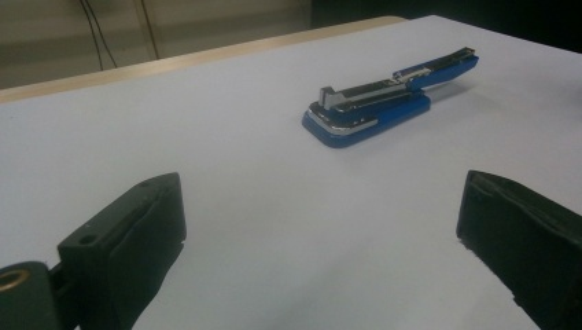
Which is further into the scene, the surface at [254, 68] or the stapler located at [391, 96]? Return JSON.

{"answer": "surface at [254, 68]"}

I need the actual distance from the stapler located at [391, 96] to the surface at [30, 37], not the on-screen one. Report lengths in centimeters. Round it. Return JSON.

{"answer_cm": 135}

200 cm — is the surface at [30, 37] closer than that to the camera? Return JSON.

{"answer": true}

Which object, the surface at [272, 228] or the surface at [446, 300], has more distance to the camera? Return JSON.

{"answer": "surface at [272, 228]"}

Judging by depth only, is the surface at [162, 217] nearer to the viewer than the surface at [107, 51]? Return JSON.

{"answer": true}

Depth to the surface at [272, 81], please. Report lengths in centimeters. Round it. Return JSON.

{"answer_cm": 35}

